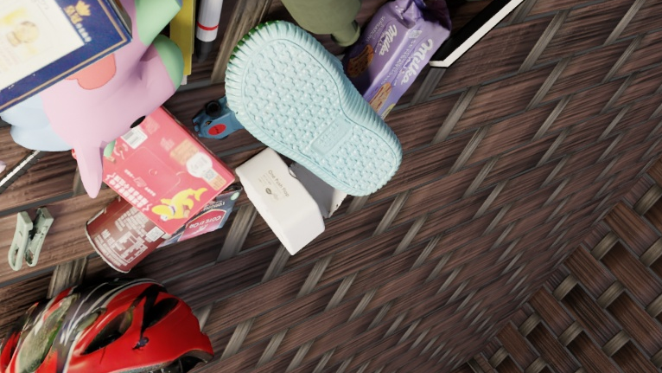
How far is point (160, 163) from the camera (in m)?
0.746
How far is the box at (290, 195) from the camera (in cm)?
96.5
